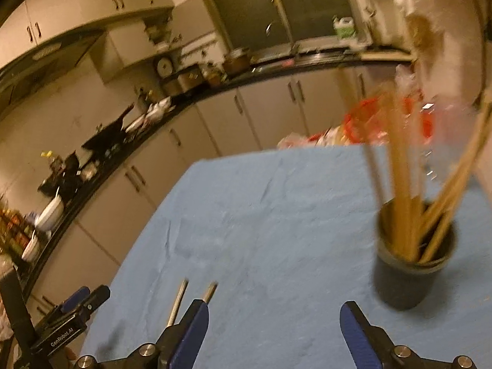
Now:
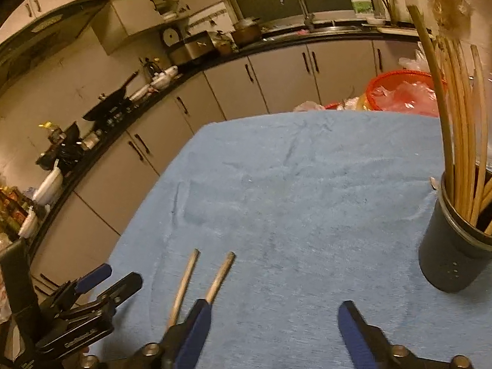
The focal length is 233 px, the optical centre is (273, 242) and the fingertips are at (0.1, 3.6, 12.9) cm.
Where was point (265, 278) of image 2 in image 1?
[240, 303]
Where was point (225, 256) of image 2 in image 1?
[209, 284]
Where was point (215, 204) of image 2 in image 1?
[201, 239]
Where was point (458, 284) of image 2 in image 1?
[409, 303]
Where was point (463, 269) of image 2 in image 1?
[410, 289]
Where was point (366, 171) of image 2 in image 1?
[330, 206]
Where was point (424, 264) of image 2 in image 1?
[377, 286]
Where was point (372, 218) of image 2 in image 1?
[332, 248]
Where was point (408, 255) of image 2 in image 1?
[362, 280]
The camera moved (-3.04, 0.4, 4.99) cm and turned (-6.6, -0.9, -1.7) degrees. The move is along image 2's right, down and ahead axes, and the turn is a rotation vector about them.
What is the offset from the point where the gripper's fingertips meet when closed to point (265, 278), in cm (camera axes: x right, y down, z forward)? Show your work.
Match in image 1: (240, 303)
Lens distortion: small
With the camera's turn undone = (240, 303) rotated by (6.6, 0.9, 1.7) degrees = (243, 274)
Shift in x = 243 − 265 = -22 px
Pixels from centre = 243 − 273 = -30 px
Depth = (focal length × move right − pixels from centre × move ahead) / shift = (233 × (-3.04) − (-30) × 4.99) / (-22) = (-708.32 − (-149.7)) / (-22) = -558.62 / (-22) = 25.4 cm
Right of the camera = (x − centre x) × depth / focal length = (265 − 273) × 25.4 / 233 = -0.9 cm
Down from the camera = (y − centre y) × depth / focal length = (278 − 242) × 25.4 / 233 = 3.9 cm
Offset = (right, down, depth) − fingertips = (-0.9, 3.9, 25.4) − (0.1, 3.6, 12.9) = (-1.0, 0.3, 12.5) cm
If I closed now, would that point be between the fingertips? no
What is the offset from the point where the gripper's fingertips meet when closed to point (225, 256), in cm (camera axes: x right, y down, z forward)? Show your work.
Match in image 1: (209, 284)
Lens distortion: too large to triangulate
Depth ≈ 27.5 cm
Right of the camera = (x − centre x) × depth / focal length = (225 − 273) × 27.5 / 233 = -5.7 cm
Down from the camera = (y − centre y) × depth / focal length = (256 − 242) × 27.5 / 233 = 1.7 cm
Offset = (right, down, depth) − fingertips = (-5.7, 1.7, 27.5) − (0.1, 3.6, 12.9) = (-5.8, -1.9, 14.6) cm
If I closed now, would that point be between the fingertips? no
